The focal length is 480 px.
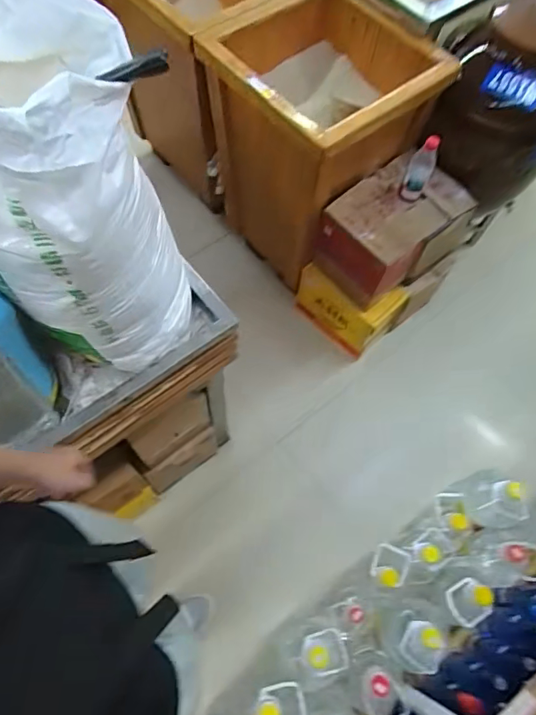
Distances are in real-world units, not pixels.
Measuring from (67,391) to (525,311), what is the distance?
6.326 feet

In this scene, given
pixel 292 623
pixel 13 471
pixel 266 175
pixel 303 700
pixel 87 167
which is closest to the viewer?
pixel 87 167

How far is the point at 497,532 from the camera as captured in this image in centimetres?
136.8

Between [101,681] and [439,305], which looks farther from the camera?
[439,305]

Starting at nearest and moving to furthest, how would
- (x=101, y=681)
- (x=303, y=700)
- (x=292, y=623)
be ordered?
(x=101, y=681)
(x=303, y=700)
(x=292, y=623)

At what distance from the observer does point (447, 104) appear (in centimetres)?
139.8

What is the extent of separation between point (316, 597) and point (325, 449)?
474 mm

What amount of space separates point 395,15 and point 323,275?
0.753 metres

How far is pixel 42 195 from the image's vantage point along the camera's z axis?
0.515 meters

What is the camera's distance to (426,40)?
1.381m

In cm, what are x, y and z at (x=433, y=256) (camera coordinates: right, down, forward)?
(55.7, -34.1, 163.4)

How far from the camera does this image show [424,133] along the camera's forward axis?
4.745 feet

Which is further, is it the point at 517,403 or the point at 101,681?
the point at 517,403

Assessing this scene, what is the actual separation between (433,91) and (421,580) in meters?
1.319

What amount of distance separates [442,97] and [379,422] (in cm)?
104.8

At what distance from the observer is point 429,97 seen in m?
1.296

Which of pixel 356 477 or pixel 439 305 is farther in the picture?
pixel 439 305

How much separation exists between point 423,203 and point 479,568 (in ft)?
3.402

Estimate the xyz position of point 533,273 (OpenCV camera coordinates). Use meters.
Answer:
(1.151, -0.363, 2.102)

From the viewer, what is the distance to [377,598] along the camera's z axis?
1.311m

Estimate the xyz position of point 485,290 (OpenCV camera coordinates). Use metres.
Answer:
(0.950, -0.293, 2.118)

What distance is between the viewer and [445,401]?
2.025m

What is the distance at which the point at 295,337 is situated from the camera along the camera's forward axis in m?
1.828
